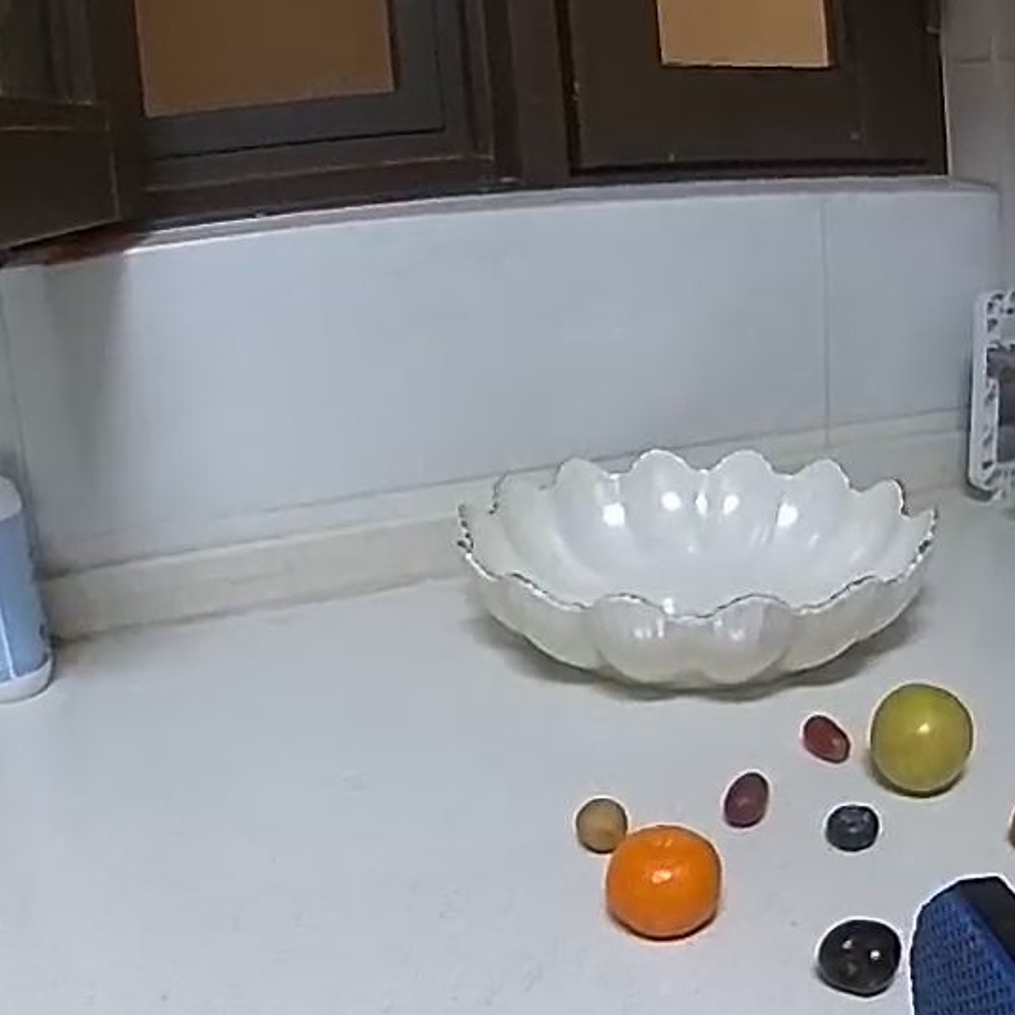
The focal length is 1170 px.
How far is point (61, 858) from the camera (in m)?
0.504
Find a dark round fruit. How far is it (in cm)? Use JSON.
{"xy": [860, 955], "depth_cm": 37.1}
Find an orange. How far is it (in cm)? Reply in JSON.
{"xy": [658, 886], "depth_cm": 41.5}
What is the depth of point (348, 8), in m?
0.840
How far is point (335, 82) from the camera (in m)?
0.856
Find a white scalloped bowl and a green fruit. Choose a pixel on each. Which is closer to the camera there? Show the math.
White scalloped bowl: pixel (681, 569), depth: about 76.1 cm
Green fruit: pixel (922, 732), depth: about 47.8 cm
Depths: 47.8 < 76.1
Closer: green fruit
